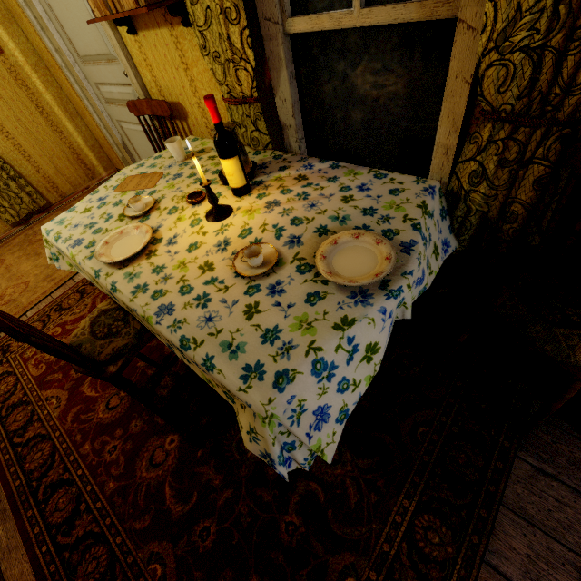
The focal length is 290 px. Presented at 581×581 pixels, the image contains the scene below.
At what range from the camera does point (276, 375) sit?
89 centimetres

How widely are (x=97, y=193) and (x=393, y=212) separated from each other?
1931mm

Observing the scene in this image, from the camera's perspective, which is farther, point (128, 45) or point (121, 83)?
point (121, 83)

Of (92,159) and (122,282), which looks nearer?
(122,282)

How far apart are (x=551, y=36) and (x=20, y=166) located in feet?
16.4

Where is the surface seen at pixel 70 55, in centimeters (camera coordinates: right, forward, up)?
(-229, 302, 244)

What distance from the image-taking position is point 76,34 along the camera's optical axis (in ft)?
8.90

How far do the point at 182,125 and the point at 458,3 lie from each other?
223 cm

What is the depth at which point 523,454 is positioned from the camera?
1.35m

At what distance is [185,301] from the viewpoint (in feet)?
3.83

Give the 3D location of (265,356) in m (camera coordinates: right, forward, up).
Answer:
(-0.08, 0.94, -0.21)

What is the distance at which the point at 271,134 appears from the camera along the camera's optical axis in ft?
6.57

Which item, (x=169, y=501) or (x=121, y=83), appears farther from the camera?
(x=121, y=83)

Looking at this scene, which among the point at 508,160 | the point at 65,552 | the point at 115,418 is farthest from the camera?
the point at 115,418

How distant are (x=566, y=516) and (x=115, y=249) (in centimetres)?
235

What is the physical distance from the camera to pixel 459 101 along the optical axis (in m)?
1.20

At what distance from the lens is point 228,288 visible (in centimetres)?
117

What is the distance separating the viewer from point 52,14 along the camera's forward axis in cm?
273

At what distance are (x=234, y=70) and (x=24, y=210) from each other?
3.76 m

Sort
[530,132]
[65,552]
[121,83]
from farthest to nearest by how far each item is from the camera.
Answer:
[121,83] > [65,552] > [530,132]

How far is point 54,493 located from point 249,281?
171cm

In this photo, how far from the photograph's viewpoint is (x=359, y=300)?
101cm

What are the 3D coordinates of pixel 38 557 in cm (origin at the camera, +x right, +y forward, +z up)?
(-126, 145, -133)
